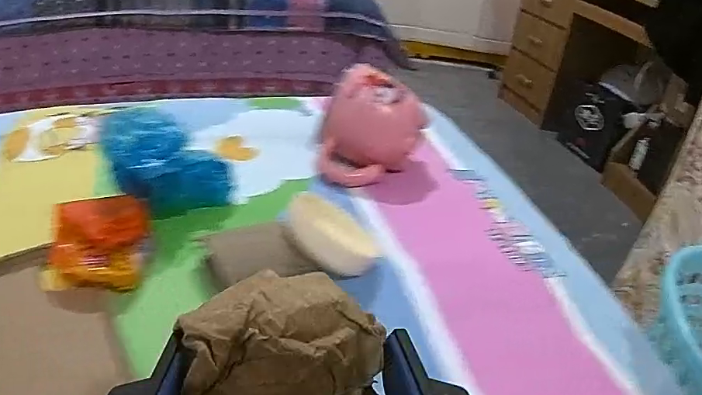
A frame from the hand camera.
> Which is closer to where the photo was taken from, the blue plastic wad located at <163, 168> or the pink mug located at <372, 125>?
Going with the blue plastic wad.
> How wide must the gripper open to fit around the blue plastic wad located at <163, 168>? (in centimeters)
roughly 5.3 cm
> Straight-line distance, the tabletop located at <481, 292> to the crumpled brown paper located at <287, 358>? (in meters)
Straight line: 0.216 m.
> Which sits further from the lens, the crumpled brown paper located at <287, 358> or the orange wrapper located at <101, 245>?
The orange wrapper, I'd say.
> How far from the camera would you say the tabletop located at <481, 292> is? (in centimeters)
Roughly 28.2 cm from the viewpoint.
